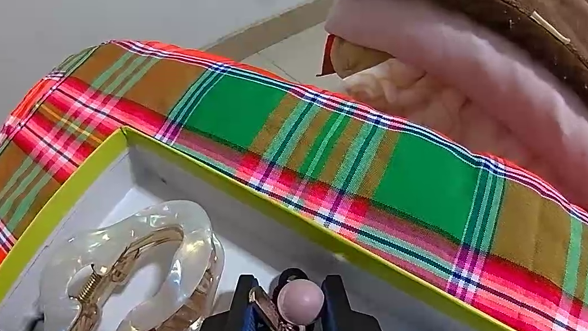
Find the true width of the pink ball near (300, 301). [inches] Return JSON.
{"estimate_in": 0.6}
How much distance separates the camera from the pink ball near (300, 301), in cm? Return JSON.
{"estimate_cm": 10.5}
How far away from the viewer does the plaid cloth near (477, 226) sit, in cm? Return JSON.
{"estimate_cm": 13.9}
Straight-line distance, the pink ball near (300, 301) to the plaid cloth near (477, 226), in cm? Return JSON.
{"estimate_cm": 8.9}
